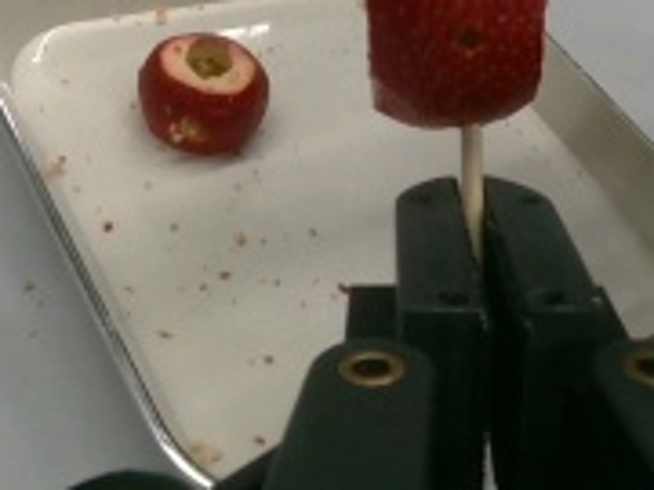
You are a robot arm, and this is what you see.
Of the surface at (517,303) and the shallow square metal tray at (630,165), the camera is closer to the surface at (517,303).
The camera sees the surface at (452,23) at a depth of 0.072m.
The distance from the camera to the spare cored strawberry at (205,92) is 0.175m.
